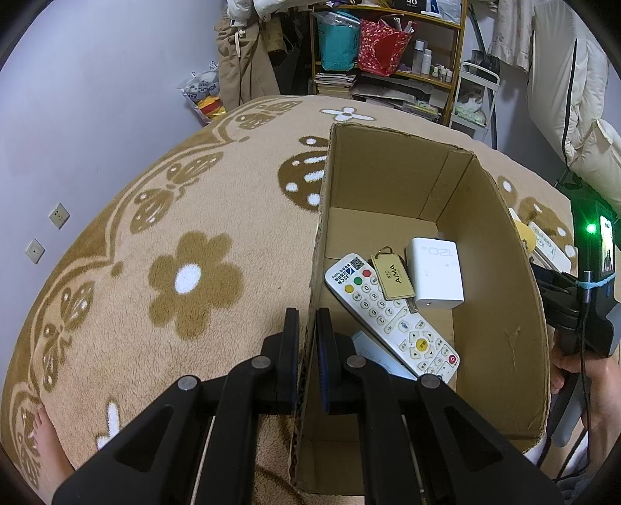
The estimated depth of the surface at (390, 172) from the camera is 21.8 centimetres.
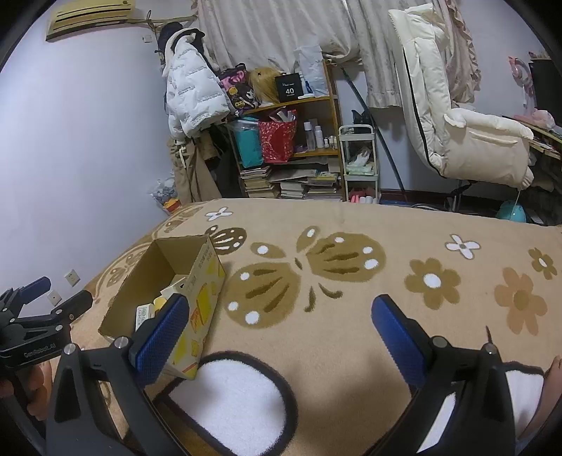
The estimated depth of the surface at (319, 383) from the camera is 23.2 centimetres.
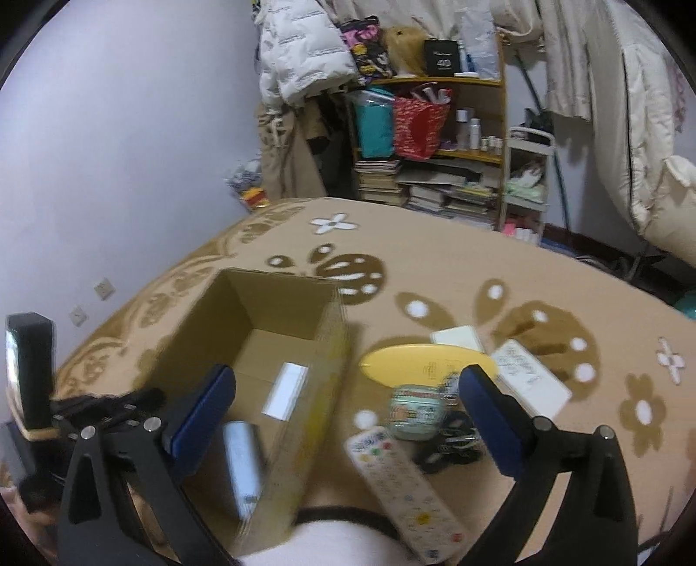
The estimated depth of the surface at (225, 116) from the camera is 109.3 centimetres.
